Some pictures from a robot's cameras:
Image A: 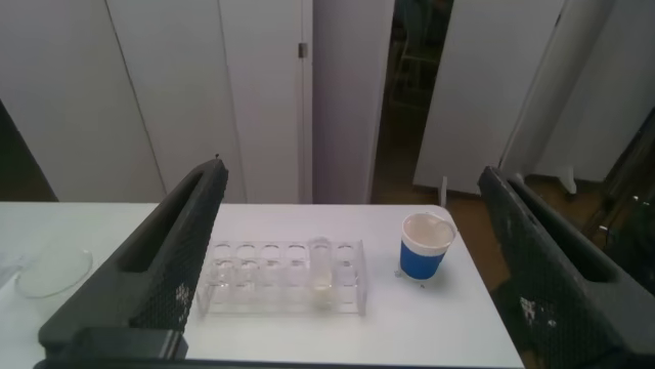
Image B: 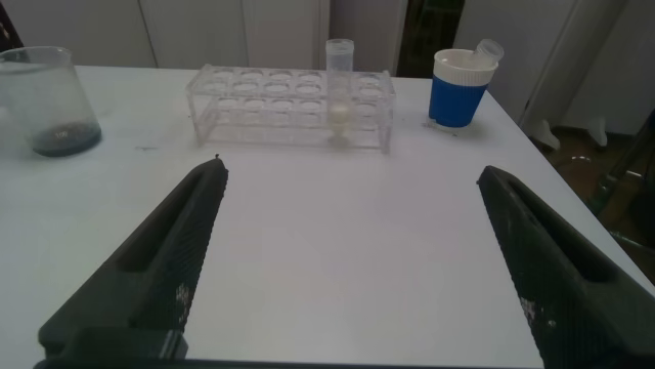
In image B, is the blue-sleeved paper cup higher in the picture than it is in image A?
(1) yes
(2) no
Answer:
(1)
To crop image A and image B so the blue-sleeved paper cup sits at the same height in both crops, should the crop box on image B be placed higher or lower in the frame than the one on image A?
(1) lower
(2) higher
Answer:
(2)
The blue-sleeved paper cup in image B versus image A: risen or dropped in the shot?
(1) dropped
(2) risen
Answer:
(2)
